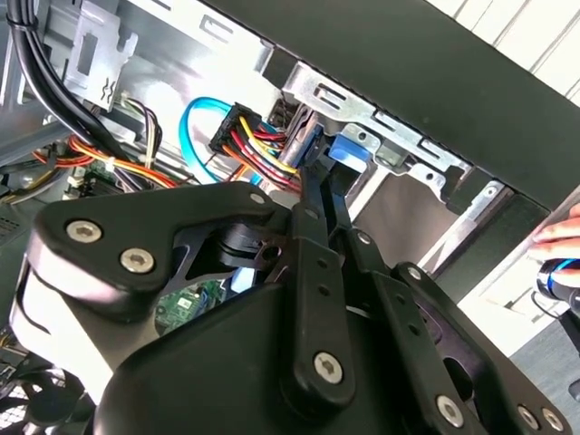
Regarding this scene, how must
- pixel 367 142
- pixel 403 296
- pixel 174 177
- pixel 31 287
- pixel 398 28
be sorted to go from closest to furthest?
pixel 31 287
pixel 403 296
pixel 398 28
pixel 367 142
pixel 174 177

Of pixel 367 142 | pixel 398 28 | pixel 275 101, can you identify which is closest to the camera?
pixel 398 28

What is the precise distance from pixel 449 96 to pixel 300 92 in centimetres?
5.4

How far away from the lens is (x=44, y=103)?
189 millimetres

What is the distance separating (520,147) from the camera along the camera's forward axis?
0.135 metres

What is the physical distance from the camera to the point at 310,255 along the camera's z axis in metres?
0.095

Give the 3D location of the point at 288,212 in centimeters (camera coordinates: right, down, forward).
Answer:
(0.0, -0.1, 12.3)

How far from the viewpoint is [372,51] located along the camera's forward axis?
0.404 ft

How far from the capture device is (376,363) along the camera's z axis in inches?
3.15

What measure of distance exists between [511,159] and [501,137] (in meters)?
0.011

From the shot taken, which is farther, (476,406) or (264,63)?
(264,63)

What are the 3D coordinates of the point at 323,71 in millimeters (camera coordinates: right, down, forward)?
(12, -51, 127)

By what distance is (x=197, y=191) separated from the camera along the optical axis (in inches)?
3.93

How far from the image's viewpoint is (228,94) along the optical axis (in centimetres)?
29.9

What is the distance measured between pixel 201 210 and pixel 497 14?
291 millimetres

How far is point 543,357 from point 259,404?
2.015m

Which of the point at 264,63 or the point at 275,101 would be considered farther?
the point at 275,101

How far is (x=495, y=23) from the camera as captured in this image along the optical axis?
26.9 centimetres

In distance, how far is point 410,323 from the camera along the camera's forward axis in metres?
0.086

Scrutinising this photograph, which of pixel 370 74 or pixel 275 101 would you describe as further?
pixel 275 101

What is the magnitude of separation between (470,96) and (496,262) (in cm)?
7.6

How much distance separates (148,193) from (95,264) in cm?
2.8

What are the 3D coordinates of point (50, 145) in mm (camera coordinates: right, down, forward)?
(-186, -54, 276)
